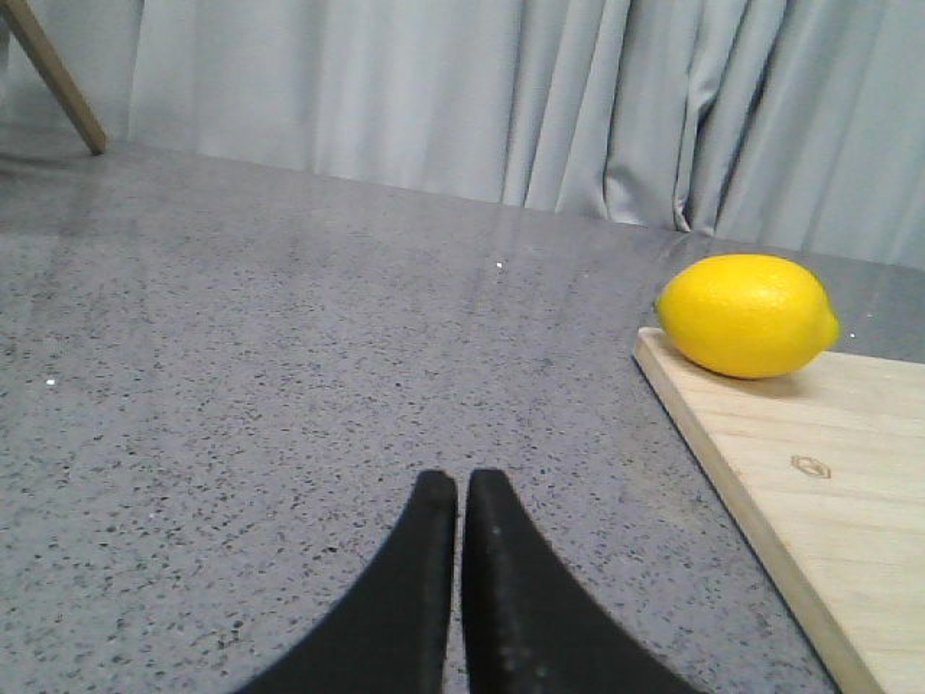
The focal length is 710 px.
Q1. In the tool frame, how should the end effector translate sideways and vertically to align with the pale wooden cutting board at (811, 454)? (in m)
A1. It's 0.161 m to the right and 0.101 m down.

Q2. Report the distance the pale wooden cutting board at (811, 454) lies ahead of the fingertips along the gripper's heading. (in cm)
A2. 18.5 cm forward.

